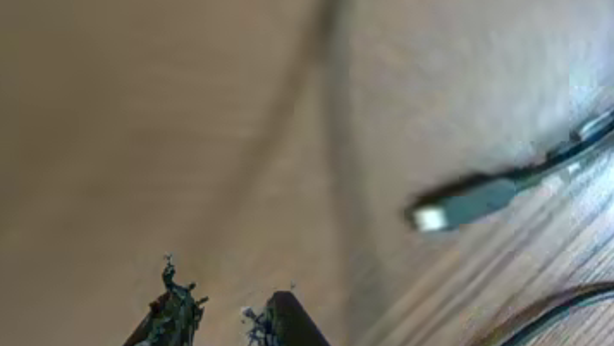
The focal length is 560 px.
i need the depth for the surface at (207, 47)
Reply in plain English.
The surface at (207, 47) sits 17.6 centimetres from the camera.
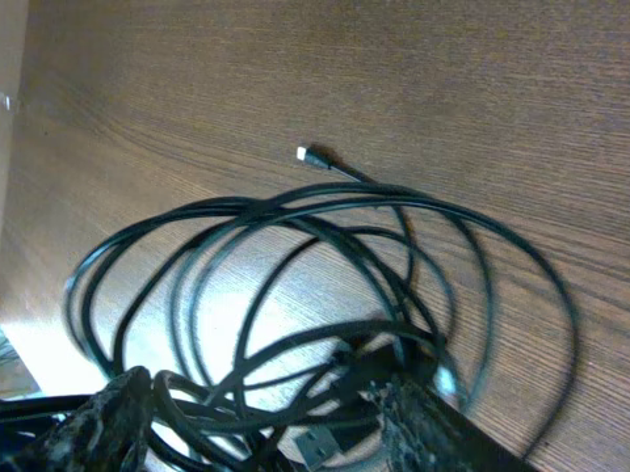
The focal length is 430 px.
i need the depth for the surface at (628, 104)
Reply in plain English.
The surface at (628, 104) sits 19.7 centimetres from the camera.
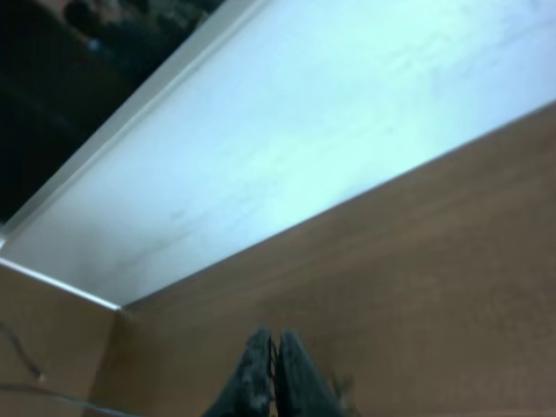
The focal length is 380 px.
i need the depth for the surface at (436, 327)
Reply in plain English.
The surface at (436, 327) sits 48.6 centimetres from the camera.
